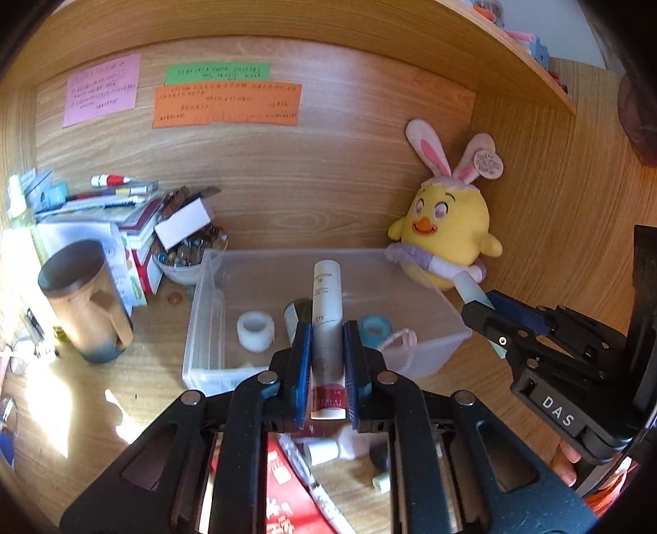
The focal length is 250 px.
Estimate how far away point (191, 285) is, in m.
0.303
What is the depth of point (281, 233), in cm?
40.3
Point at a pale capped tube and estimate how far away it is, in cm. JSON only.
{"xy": [329, 450], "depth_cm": 16.2}
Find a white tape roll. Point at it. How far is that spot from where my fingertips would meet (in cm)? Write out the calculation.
Where the fingertips would meet: pixel (328, 331), depth ≈ 13.1 cm
White tape roll: pixel (256, 331), depth ≈ 25.4 cm
Forward = object depth - fingertip depth = 25.4 - 13.1 = 12.3 cm
Right of the fingertips ≈ -7.7 cm
Down from the fingertips ≈ 3.5 cm
Total distance = sqrt(forward^2 + right^2 + down^2) = sqrt(12.3^2 + (-7.7)^2 + 3.5^2) = 14.9 cm
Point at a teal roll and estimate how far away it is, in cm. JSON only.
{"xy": [374, 329], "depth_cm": 28.8}
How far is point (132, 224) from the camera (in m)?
0.217
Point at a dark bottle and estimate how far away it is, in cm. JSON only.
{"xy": [297, 314], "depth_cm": 25.0}
